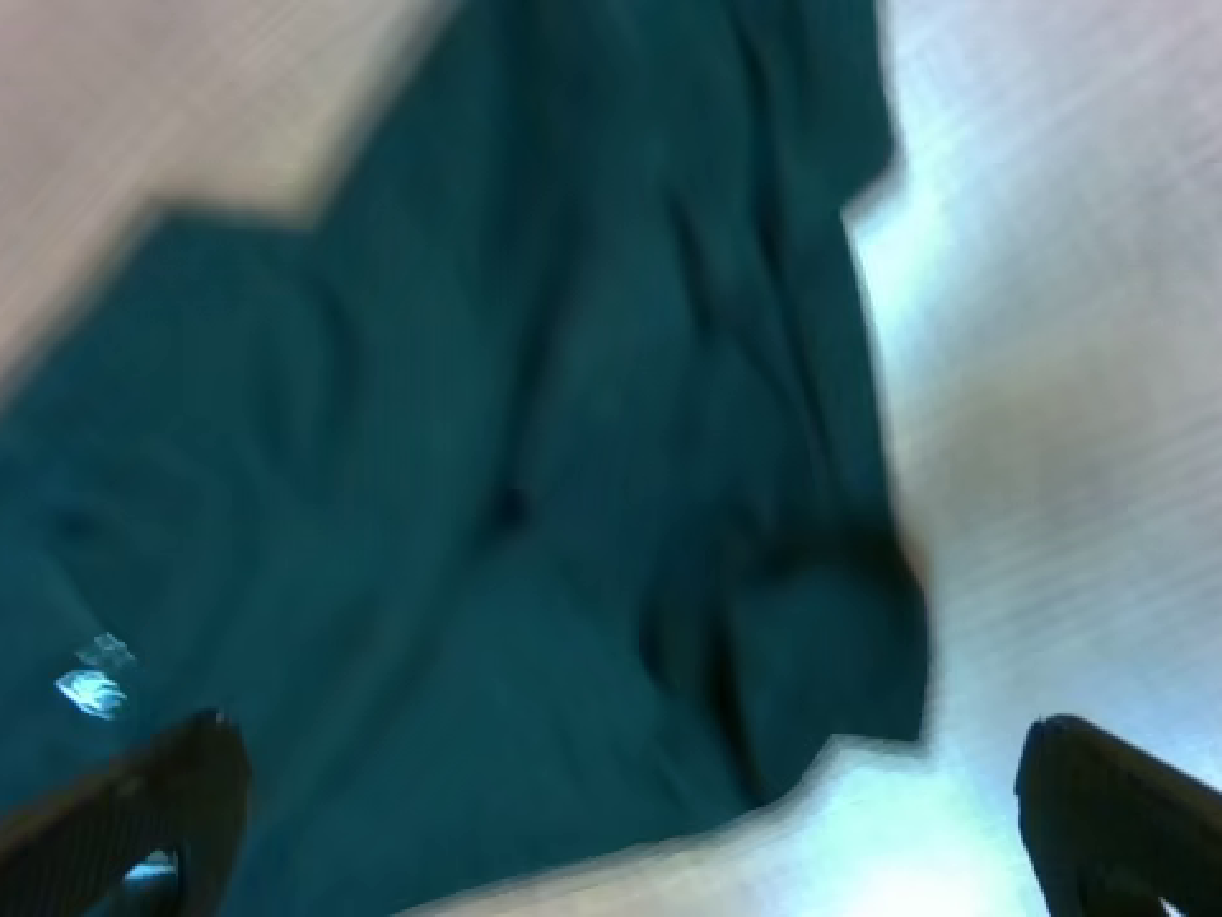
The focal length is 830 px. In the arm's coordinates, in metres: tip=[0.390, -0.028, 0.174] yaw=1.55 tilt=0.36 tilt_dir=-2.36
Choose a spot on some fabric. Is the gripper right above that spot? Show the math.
Fabric: at (421, 492)
Spot straight below the gripper: (782, 468)
Error right in the image ≈ -0.131 m
Error up in the image ≈ -0.018 m
Image right, in the arm's axes = (cos(yaw), sin(yaw)) = (cos(1.55), sin(1.55)) = (0.021, 1.000)
Image up, in the arm's axes = (-sin(yaw), cos(yaw)) = (-1.000, 0.021)
Move = error right × image right + error up × image up = -0.131 × (0.021, 1.000) + (-0.018) × (-1.000, 0.021) = (0.015, -0.131) m
New position = tip + move = (0.390, -0.028) + (0.015, -0.131) = (0.405, -0.159) m
Length of the move = √(0.015² + (-0.131)²) = 0.132 m
Lined up (within 0.02 m)? 0.132 ≥ 0.02, so no
